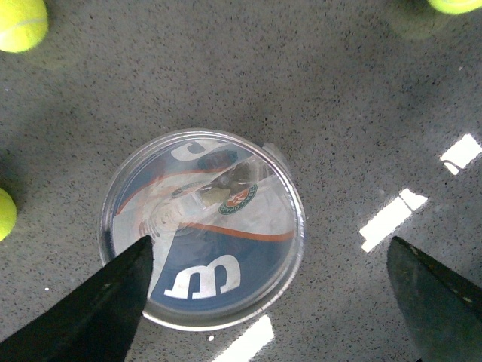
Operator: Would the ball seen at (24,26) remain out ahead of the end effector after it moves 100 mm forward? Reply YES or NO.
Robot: YES
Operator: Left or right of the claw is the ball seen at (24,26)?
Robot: Left, no doubt.
